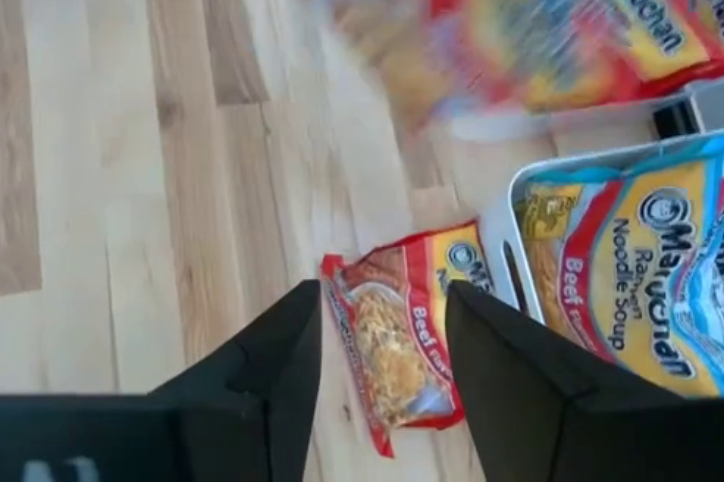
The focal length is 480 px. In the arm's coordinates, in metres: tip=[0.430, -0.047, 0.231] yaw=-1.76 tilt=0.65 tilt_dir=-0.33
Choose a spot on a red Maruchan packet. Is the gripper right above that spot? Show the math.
Red Maruchan packet: at (385, 290)
Going straight down, the gripper lands at: (323, 338)
Error right in the picture ≈ 0.039 m
Error up in the picture ≈ 0.031 m
Picture right, in the arm's axes = (cos(yaw), sin(yaw)) = (cos(-1.76), sin(-1.76)) = (-0.188, -0.982)
Picture up, in the arm's axes = (-sin(yaw), cos(yaw)) = (0.982, -0.188)
Move = error right × picture right + error up × picture up = 0.039 × (-0.188, -0.982) + 0.031 × (0.982, -0.188) = (0.023, -0.044) m
Target = tip + move = (0.430, -0.047) + (0.023, -0.044) = (0.453, -0.091) m
Length of the move = √(0.023² + (-0.044)²) = 0.050 m
Lined up (within 0.02 m)? 0.050 ≥ 0.02, so no
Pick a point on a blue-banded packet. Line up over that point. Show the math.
Blue-banded packet: at (623, 227)
Going straight down, the gripper lands at: (323, 338)
Error right in the picture ≈ 0.150 m
Error up in the picture ≈ 0.053 m
Picture right, in the arm's axes = (cos(yaw), sin(yaw)) = (cos(-1.76), sin(-1.76)) = (-0.188, -0.982)
Picture up, in the arm's axes = (-sin(yaw), cos(yaw)) = (0.982, -0.188)
Move = error right × picture right + error up × picture up = 0.150 × (-0.188, -0.982) + 0.053 × (0.982, -0.188) = (0.024, -0.157) m
Target = tip + move = (0.430, -0.047) + (0.024, -0.157) = (0.454, -0.204) m
Length of the move = √(0.024² + (-0.157)²) = 0.159 m
Lined up already (within 0.02 m)? 0.159 ≥ 0.02, so no
